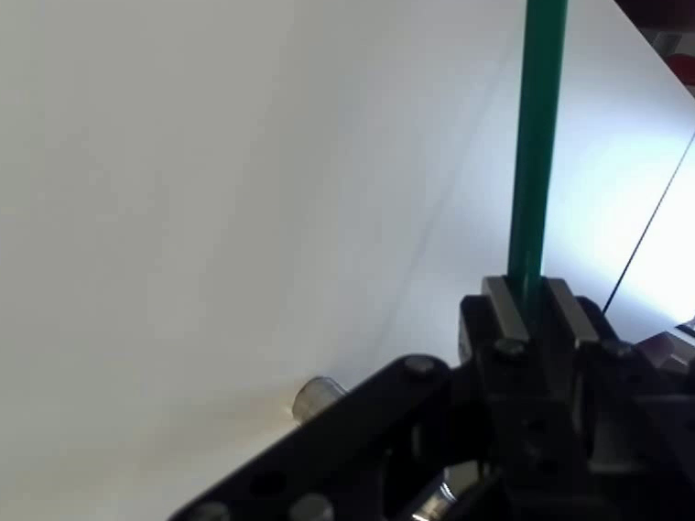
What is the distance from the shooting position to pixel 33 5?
37.2cm

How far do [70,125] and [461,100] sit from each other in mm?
433

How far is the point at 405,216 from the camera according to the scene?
0.735 meters

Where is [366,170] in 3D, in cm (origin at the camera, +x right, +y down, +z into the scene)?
(2.1, -9.3, 64.8)

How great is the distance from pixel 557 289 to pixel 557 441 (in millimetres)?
67

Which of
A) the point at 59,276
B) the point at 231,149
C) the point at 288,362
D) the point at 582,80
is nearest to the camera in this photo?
the point at 59,276

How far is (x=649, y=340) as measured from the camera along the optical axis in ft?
7.394

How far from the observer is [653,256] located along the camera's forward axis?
5.541 ft

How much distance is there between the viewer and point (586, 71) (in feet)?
2.930

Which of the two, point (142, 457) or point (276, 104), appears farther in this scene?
point (142, 457)

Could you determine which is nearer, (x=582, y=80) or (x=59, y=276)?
(x=59, y=276)

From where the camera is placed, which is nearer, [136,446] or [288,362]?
[136,446]

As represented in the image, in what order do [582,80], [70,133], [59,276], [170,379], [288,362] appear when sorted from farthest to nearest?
[582,80] > [288,362] > [170,379] > [59,276] > [70,133]

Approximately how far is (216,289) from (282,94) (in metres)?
0.185

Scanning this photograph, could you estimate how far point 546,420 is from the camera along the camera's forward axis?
0.096m

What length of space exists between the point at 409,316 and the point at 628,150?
621 mm

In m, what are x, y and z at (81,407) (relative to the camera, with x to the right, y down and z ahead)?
(-0.216, 0.119, 0.538)

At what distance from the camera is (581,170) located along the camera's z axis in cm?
104.8

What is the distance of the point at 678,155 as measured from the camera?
4.652 feet

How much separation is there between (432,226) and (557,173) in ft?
1.037

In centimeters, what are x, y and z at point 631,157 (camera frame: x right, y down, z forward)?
(56.5, -20.6, 119.6)

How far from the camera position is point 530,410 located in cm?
9.8

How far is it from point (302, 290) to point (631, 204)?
0.966 metres
